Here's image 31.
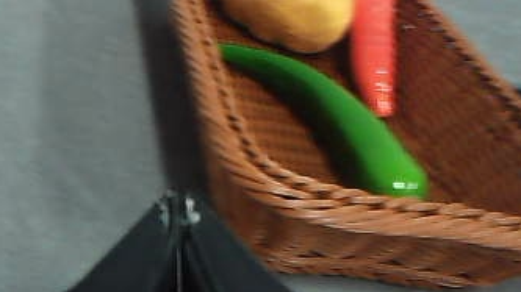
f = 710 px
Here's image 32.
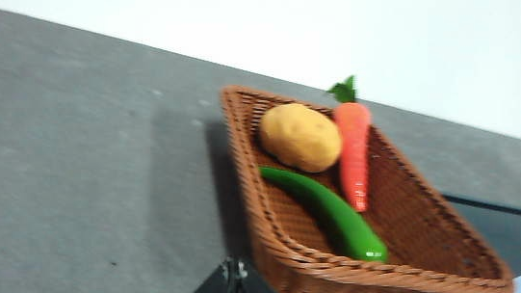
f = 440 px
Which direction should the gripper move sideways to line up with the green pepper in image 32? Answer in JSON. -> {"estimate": "right"}
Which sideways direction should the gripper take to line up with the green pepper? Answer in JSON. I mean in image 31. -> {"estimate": "right"}
